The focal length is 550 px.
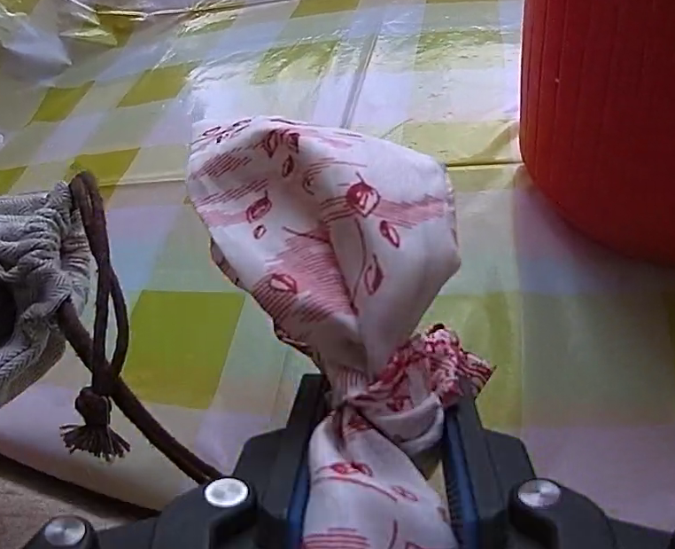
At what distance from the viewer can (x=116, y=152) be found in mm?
332

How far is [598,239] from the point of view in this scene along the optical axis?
19.8 centimetres

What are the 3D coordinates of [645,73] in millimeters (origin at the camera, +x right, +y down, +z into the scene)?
(92, -60, 137)

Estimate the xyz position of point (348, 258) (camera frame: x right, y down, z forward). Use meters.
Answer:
(0.002, -0.003, 0.100)

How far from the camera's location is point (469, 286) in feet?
0.67

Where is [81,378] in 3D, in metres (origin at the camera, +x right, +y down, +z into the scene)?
(-0.113, 0.046, 0.218)

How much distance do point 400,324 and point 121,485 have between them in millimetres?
143

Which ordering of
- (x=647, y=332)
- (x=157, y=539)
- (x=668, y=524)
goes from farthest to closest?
(x=647, y=332)
(x=668, y=524)
(x=157, y=539)

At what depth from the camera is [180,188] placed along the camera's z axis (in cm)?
28.7

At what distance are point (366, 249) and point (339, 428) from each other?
0.03m

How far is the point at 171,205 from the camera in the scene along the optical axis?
280 millimetres

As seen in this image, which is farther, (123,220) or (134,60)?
(134,60)

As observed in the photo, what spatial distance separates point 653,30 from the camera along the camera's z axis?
12.7 cm

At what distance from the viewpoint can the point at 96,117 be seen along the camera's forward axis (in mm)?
374

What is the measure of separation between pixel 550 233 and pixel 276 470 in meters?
0.17

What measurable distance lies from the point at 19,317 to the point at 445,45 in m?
0.30

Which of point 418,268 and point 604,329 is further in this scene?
point 604,329

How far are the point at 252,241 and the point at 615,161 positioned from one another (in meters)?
0.13

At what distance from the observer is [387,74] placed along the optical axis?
0.32 metres

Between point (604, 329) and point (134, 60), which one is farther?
point (134, 60)

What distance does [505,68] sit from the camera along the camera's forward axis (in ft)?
0.97

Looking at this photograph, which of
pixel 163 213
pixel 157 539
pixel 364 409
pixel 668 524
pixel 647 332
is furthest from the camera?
pixel 163 213

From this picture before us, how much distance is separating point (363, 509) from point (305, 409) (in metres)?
0.03
